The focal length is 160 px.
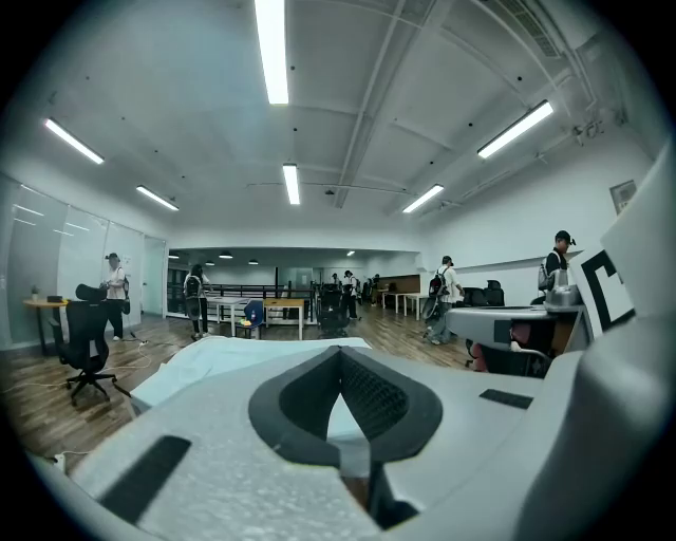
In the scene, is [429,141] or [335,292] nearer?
[429,141]

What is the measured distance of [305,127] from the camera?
79.75 inches

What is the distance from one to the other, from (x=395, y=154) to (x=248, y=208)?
3.896 m

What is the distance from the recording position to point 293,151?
255.5 cm

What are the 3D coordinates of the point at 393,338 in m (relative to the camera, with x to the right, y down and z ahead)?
(1.141, 1.459, 3.020)

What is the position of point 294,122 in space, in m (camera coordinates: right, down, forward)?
(-0.678, -2.265, 1.909)

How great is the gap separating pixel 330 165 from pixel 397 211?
2.265 m

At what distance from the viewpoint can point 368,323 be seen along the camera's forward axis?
4.266 meters

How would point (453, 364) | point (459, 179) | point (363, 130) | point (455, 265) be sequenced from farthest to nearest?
point (455, 265)
point (459, 179)
point (363, 130)
point (453, 364)

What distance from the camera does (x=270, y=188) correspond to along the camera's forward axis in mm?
3715

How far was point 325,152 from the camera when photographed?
261.0 cm

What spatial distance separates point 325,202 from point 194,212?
3.988m

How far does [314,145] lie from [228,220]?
315.6cm

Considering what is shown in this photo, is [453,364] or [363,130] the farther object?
[363,130]

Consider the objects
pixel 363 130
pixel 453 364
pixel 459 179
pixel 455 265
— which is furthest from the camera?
pixel 455 265

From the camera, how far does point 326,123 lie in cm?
195.7

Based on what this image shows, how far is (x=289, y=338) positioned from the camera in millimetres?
3077

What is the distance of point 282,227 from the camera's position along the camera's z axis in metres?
4.182

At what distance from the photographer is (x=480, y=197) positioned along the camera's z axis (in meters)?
2.798

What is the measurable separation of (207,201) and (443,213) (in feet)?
22.582

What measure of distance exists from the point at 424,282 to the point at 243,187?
239.32 inches

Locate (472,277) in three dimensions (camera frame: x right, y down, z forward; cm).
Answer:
(329.1, 23.3, 321.1)

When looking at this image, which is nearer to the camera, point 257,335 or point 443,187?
point 443,187
